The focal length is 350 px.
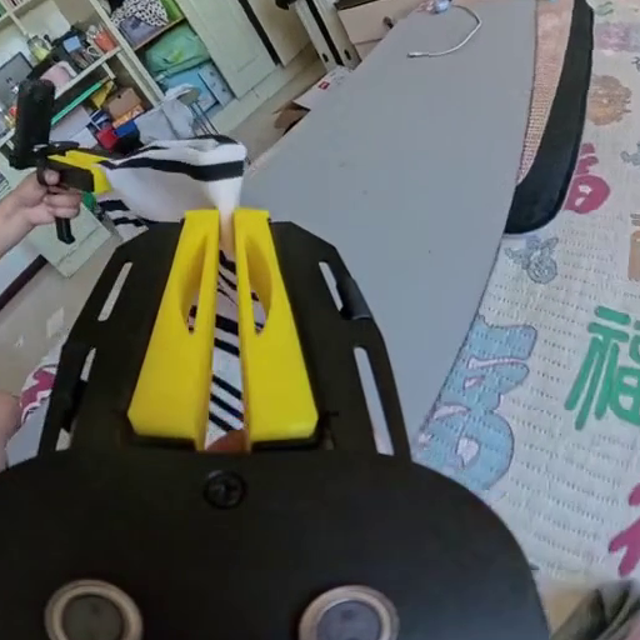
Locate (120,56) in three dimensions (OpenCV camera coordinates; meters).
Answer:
(-1.162, -1.561, 1.476)

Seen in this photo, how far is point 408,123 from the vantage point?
57.3 centimetres

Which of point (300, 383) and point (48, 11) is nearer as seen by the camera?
point (300, 383)

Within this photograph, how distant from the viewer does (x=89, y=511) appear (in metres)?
0.04

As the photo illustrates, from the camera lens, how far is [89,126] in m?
1.78

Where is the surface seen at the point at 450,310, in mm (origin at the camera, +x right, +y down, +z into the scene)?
(136, -5, 368)

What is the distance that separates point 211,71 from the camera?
194.5 cm

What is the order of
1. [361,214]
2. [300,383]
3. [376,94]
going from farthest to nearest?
[376,94]
[361,214]
[300,383]

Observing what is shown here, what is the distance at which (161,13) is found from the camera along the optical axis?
1.49 metres

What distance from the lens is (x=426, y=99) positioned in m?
0.59

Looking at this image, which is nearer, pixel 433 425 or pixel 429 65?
pixel 433 425

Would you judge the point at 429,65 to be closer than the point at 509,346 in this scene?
No

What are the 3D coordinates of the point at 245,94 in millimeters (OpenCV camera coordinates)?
(-483, -1618, 2161)

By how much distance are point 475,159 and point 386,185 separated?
0.14 meters

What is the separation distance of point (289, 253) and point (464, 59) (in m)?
0.82

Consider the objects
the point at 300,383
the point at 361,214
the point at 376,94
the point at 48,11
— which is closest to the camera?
the point at 300,383

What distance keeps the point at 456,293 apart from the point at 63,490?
0.38m

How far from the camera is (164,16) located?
1512 mm

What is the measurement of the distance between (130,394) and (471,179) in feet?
1.63

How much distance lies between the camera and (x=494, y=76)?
547 millimetres

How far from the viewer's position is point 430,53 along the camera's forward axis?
0.70 m

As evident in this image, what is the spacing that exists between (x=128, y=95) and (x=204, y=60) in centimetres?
60.1

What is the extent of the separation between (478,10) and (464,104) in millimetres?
579
